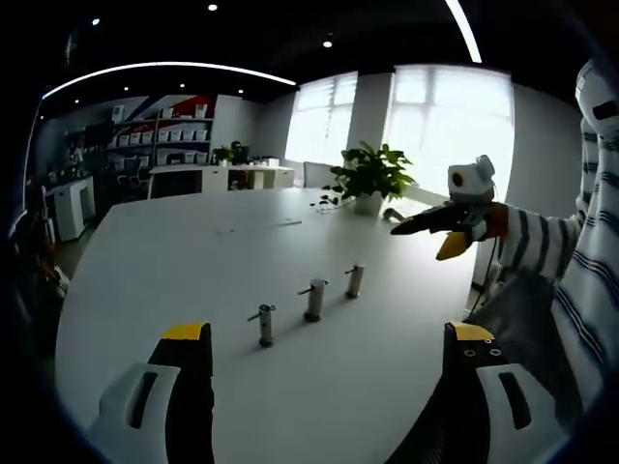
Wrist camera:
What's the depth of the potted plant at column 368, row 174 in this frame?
In camera coordinates, the potted plant at column 368, row 174 has a depth of 91 cm.
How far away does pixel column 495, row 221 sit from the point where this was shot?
Relative to the camera, pixel column 495, row 221 sits at a depth of 24 cm.
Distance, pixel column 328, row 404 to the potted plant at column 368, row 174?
The segment joining pixel column 328, row 404 and the potted plant at column 368, row 174 has a length of 91 cm.
